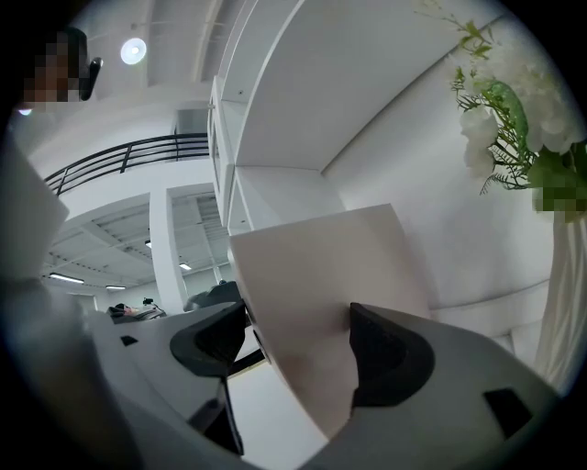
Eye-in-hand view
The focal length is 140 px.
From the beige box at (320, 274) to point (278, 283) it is 1.1 inches.
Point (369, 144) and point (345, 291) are 12.6 inches apart.
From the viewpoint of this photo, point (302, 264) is 3.2 inches away.
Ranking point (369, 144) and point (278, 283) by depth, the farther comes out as point (369, 144).
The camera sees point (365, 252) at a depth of 4.1 inches.
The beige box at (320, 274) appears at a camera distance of 3.3 inches.
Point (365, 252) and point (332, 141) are 10.8 inches apart.
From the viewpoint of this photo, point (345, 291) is 3.5 inches away.
